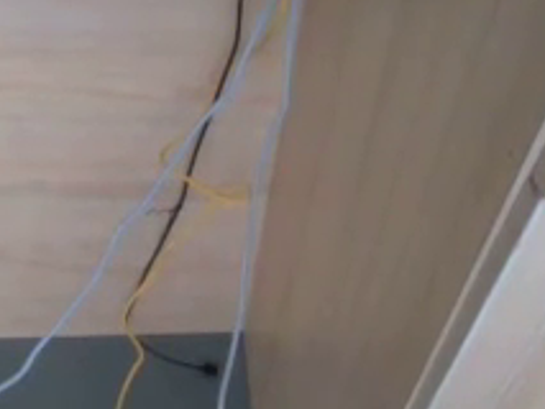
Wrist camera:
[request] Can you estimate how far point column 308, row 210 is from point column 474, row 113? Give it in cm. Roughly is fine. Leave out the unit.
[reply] 43
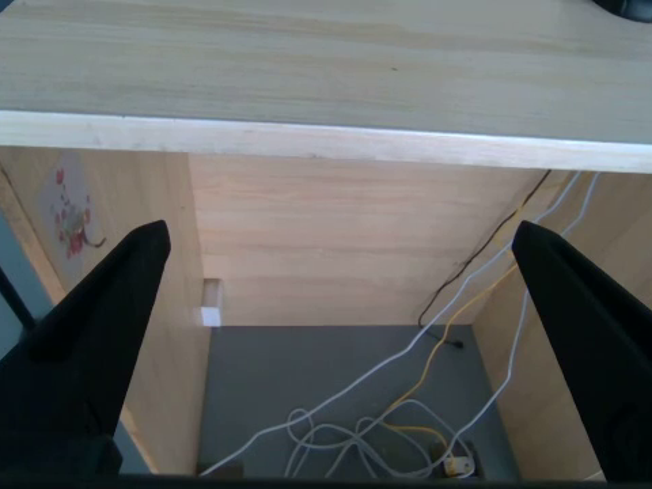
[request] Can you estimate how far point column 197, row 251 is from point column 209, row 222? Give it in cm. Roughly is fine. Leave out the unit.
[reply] 7
